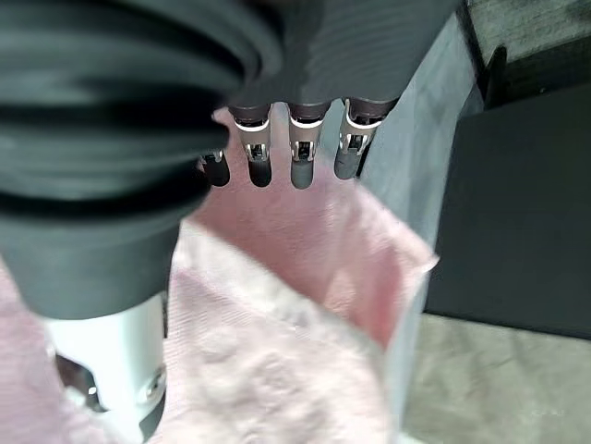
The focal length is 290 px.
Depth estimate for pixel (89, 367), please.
Roughly 64 mm

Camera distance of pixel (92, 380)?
Roughly 65 mm

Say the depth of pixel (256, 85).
Roughly 86 mm

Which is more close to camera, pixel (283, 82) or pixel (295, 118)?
Pixel (283, 82)

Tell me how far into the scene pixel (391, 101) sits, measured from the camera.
Roughly 110 mm

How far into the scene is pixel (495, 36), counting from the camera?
Roughly 621 mm

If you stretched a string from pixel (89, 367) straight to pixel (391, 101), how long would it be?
Roughly 124 mm

